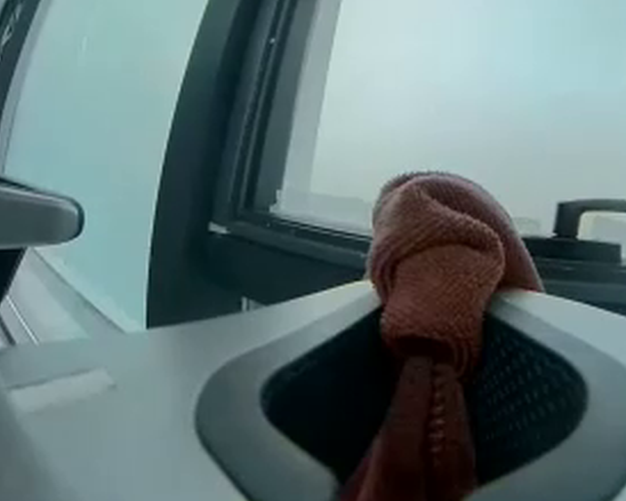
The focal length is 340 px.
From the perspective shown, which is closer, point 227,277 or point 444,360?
point 444,360

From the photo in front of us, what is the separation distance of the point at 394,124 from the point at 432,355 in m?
0.38

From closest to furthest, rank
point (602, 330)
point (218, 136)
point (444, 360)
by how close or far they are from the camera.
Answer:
point (602, 330), point (444, 360), point (218, 136)

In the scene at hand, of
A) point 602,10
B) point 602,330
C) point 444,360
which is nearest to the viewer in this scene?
point 602,330

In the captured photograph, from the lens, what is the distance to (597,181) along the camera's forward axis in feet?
0.94

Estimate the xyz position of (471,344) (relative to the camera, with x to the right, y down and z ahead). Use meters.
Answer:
(0.037, 0.025, 0.083)

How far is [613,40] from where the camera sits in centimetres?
24.2

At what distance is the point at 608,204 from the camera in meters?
0.26

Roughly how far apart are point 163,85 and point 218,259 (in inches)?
15.92

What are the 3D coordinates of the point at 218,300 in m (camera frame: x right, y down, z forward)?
(-0.132, 0.072, 0.531)

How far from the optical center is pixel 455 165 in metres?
0.38

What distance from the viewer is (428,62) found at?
14.88 inches

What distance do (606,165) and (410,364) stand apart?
360 millimetres

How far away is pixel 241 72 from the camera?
0.45m

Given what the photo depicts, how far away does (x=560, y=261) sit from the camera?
0.937 feet

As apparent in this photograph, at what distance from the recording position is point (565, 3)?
0.27 metres

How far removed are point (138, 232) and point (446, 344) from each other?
738mm

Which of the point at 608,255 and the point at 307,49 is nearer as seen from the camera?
the point at 608,255

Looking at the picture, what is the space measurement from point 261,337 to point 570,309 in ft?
0.24

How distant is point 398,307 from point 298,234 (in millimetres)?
349

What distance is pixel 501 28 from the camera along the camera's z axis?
317 mm

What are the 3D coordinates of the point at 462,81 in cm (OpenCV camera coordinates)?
(17.5, -20.0, 35.6)

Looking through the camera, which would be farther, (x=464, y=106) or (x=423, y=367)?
(x=464, y=106)
